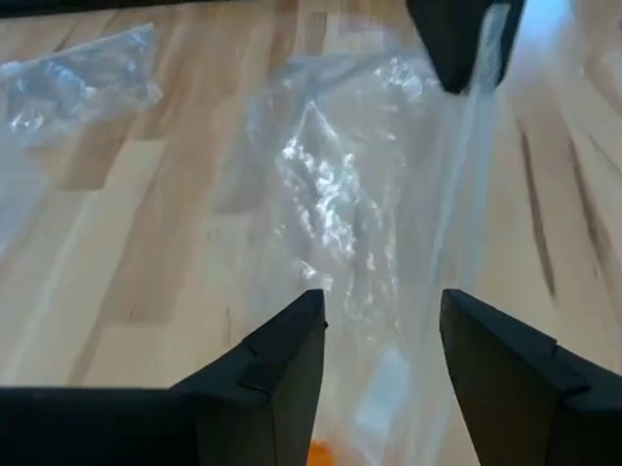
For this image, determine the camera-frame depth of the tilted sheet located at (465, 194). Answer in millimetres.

I'd estimate 278 millimetres.

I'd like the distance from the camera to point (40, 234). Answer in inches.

It's about 12.3 inches away.

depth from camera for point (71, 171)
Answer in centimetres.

Point (71, 171) sits about 34.8 centimetres away.

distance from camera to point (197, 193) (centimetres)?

31.5 centimetres, roughly.

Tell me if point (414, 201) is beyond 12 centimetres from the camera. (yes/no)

Yes

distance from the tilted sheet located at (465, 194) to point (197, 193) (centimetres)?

Approximately 19.2 centimetres.

